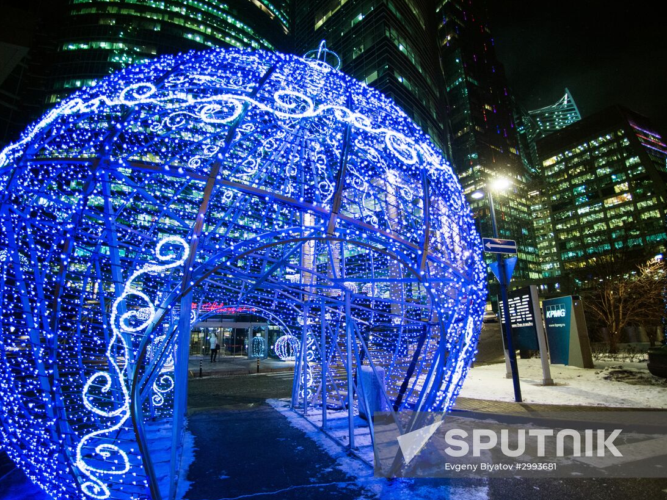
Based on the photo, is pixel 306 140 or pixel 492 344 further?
pixel 492 344

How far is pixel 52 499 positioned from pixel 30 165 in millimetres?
3620

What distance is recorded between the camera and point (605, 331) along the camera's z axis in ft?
61.8

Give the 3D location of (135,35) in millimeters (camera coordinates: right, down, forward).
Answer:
(-28868, -31418, 51622)

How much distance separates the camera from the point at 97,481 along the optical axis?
321cm

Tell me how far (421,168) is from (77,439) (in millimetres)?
5749

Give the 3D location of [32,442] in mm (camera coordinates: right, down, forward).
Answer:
(-2773, 1787, 3249)

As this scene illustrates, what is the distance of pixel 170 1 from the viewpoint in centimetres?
5445

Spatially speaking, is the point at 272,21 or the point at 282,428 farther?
the point at 272,21

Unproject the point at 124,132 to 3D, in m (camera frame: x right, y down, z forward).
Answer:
(-2.24, -1.26, 3.78)

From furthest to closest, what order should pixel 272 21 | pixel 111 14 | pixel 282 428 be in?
pixel 272 21, pixel 111 14, pixel 282 428

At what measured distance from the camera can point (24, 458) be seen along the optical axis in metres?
3.30

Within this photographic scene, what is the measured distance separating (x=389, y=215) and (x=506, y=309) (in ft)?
13.7

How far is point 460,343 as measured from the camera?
4.27 meters

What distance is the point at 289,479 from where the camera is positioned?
424cm

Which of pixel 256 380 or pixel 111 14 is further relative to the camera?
pixel 111 14

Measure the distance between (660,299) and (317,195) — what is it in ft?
80.6

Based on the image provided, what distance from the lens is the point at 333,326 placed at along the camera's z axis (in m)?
8.41

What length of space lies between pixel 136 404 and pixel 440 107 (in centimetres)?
6292

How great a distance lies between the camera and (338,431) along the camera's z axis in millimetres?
6311

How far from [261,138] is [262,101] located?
8.02 ft

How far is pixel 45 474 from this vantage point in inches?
130

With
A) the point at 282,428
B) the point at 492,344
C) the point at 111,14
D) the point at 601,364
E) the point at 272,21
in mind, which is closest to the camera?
the point at 282,428
